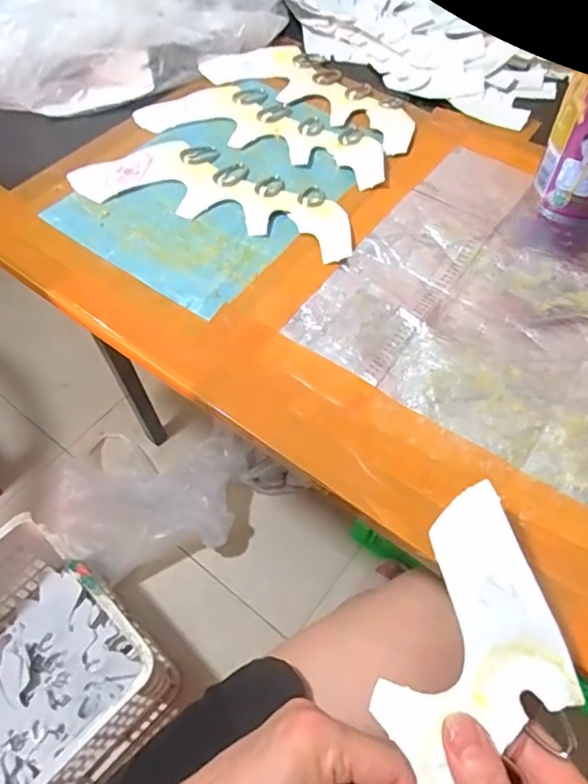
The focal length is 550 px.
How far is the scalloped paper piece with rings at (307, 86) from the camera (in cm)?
49.8
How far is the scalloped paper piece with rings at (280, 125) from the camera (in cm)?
47.1
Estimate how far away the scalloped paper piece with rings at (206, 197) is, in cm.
42.6
